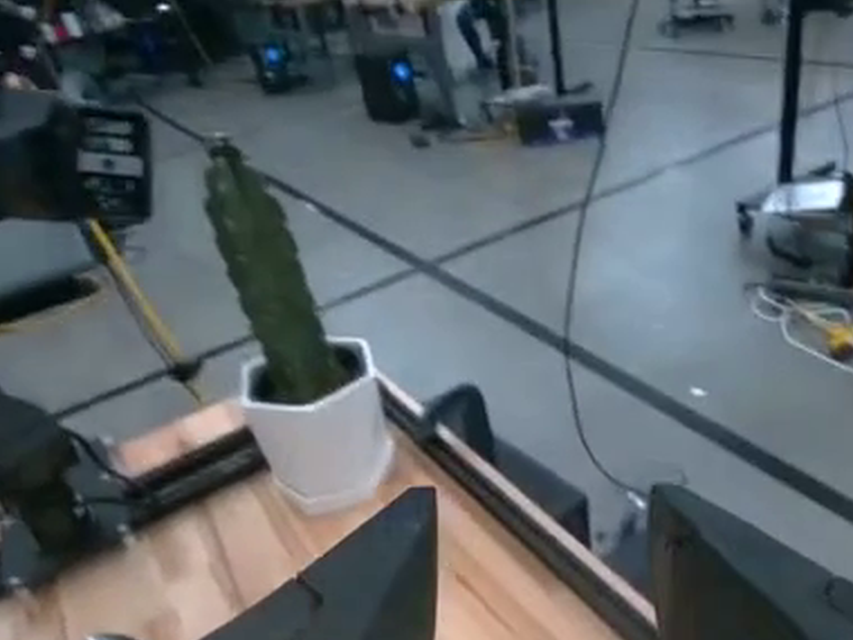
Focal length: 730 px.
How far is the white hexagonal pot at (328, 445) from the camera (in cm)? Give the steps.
Physical size ≈ 12.2 cm
Edge pixels: (262, 444), (383, 410)
Size in the image = sqrt((383 - 262)^2 + (444 - 410)^2) = 126 px
Depth = focal length * physical size / size in the image = 730 * 12.2 / 126 = 70.7 cm
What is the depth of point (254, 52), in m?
6.497
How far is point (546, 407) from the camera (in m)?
2.320
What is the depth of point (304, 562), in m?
0.702
